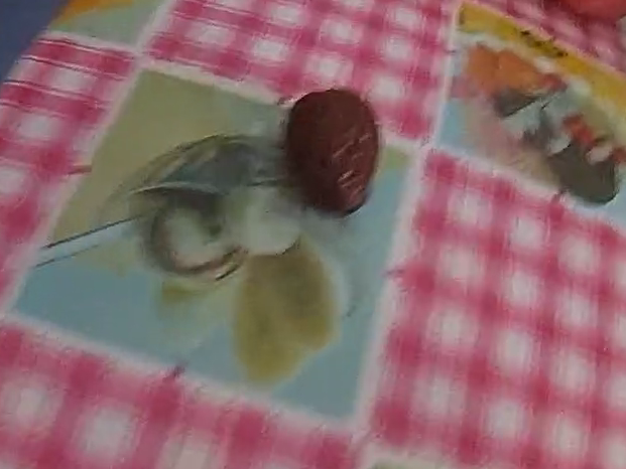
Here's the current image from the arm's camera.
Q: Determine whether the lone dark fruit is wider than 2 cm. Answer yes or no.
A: Yes
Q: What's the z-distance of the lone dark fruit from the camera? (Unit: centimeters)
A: Roughly 19.3 cm.
